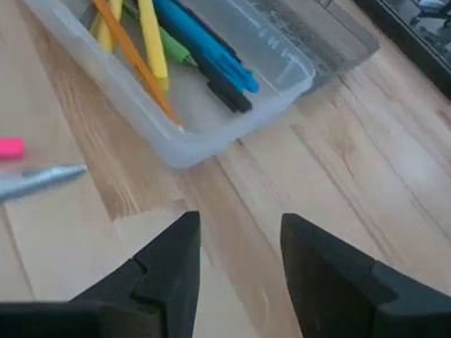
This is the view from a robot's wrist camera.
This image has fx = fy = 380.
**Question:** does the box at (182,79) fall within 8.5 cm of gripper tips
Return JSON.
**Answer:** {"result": false}

